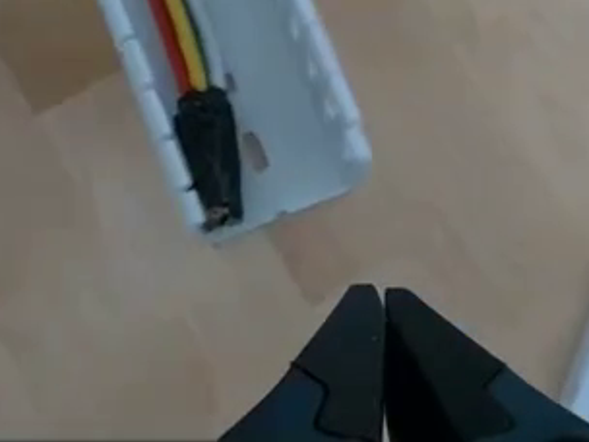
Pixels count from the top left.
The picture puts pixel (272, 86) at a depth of 208 millimeters.
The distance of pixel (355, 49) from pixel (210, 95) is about 52 millimeters.
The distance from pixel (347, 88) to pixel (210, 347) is 95 millimeters.
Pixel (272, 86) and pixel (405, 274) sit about 75 millimeters from each other.
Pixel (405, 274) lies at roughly 196 millimeters from the camera.
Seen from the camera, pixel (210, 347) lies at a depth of 192 millimeters.
